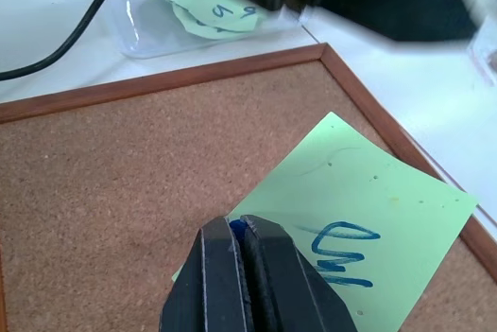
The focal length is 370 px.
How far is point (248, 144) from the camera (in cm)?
26.0
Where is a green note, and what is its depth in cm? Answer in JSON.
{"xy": [352, 239], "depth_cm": 10.4}
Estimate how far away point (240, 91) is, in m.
0.290
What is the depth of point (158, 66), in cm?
30.7
